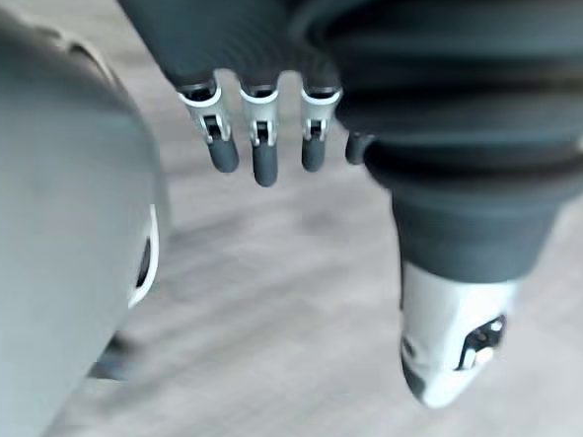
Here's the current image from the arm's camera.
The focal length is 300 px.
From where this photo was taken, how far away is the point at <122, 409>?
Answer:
46.9 cm
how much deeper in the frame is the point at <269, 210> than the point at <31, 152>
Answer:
46.5 cm
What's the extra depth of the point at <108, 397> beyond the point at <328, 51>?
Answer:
39.7 cm
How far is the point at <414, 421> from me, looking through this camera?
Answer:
69.6 cm
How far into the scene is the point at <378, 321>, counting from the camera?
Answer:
67.7 cm
